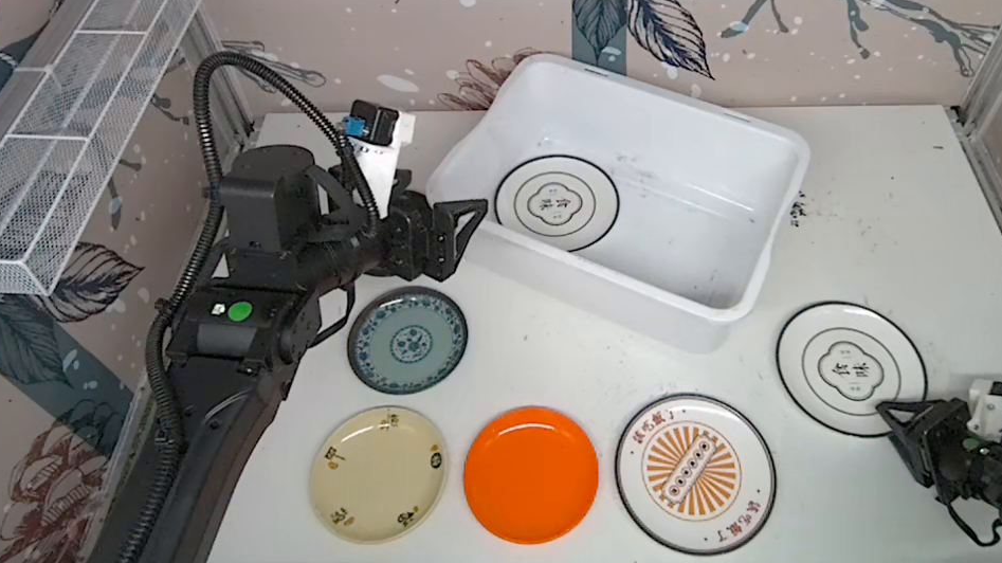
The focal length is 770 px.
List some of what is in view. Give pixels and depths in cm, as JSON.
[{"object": "white plate orange sunburst", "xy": [694, 474], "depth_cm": 87.0}, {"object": "green blue floral plate", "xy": [406, 340], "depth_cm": 98.5}, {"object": "cream yellow plate", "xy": [379, 472], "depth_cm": 88.2}, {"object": "white plastic bin", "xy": [666, 215], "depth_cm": 111.6}]
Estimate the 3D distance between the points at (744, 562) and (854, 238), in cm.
48.1
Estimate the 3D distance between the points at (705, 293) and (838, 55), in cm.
45.9
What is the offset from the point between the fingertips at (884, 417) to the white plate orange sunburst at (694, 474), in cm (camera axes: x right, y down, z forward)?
-22.8, 5.4, -3.4
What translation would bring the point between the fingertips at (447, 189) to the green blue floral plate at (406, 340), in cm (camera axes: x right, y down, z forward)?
-9.0, 19.4, 24.6
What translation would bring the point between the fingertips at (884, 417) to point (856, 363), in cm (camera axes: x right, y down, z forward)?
-1.3, -5.1, 5.2
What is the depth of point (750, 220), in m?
1.10
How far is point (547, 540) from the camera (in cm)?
81.4
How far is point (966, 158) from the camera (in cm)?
118.8
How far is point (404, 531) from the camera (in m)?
0.83
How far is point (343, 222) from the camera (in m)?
0.62
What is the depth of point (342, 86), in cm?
123.4
